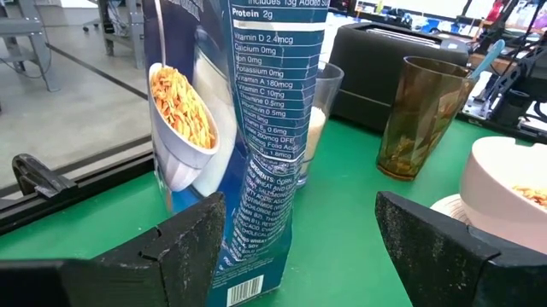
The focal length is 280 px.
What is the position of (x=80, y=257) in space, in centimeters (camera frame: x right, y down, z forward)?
(-17.3, 9.0, 24.2)

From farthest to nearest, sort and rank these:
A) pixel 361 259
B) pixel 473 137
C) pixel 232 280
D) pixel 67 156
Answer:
pixel 67 156 → pixel 473 137 → pixel 361 259 → pixel 232 280

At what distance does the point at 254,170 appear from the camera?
0.14 meters

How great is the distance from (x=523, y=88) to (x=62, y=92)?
3.58 m

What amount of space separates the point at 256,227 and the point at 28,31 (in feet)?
12.08

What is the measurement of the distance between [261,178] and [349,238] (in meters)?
0.20

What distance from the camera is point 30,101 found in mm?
2598

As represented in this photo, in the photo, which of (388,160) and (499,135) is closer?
(388,160)

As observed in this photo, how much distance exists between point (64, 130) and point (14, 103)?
75.4 centimetres

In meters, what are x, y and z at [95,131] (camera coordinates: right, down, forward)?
(-1.521, -0.207, 2.308)

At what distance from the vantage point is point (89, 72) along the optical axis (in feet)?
10.97

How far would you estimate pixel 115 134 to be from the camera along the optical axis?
232.3cm

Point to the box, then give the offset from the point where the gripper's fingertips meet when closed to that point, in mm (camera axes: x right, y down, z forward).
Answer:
[255, 128], offset (-20, -32, 21)

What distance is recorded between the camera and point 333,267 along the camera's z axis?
10.54 inches

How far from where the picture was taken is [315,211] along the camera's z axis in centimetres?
32.9

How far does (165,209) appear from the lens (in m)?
0.30

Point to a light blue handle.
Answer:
[488,59]

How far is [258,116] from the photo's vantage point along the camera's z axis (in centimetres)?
12.7

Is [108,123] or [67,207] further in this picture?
[108,123]
